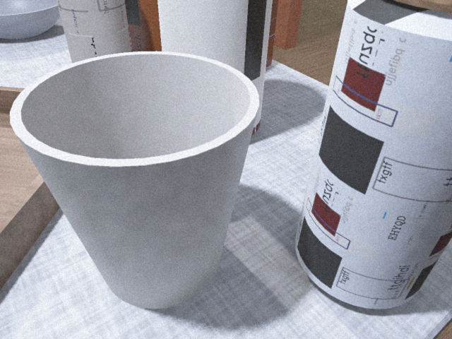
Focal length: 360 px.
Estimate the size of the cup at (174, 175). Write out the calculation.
Real size ≈ 9.6 cm
Edge pixels: (102, 56), (221, 252)
Apparent size = √((221 - 102)² + (252 - 56)²) = 229 px
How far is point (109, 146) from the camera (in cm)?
16.3
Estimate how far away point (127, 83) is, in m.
0.156
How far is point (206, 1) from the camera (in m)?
0.188
